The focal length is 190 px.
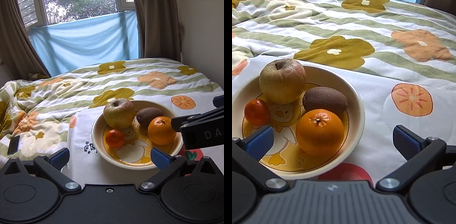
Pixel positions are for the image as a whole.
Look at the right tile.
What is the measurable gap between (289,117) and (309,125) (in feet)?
0.241

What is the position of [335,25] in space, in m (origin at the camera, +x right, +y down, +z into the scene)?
(-0.036, -0.409, 0.850)

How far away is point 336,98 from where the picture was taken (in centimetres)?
27.2

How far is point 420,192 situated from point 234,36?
0.961m

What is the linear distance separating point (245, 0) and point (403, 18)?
37.14 inches

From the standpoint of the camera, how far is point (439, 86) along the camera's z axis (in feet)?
2.060

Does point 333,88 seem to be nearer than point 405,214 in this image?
No

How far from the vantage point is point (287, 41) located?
2.442 ft

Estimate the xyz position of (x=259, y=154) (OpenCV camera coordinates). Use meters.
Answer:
(-0.050, 0.027, 0.106)

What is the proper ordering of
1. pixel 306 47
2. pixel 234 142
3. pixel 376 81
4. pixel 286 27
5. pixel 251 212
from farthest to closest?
pixel 286 27 > pixel 306 47 > pixel 376 81 > pixel 234 142 > pixel 251 212

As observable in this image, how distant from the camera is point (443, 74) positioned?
2.206ft

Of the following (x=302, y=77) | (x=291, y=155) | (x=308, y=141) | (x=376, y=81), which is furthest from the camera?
(x=376, y=81)

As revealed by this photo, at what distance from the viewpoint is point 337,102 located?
27.1 cm

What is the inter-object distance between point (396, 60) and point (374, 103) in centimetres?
42.5

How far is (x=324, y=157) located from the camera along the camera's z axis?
247 millimetres

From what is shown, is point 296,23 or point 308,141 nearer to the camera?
point 308,141

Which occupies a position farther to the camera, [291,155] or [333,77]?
[333,77]

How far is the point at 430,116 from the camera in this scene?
31.4 cm

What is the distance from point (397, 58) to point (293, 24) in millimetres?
513

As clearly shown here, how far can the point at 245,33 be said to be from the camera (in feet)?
2.538

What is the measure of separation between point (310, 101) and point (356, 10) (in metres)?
0.882

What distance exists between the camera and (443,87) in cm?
62.2

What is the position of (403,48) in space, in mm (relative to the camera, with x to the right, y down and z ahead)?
(251, -258, 746)
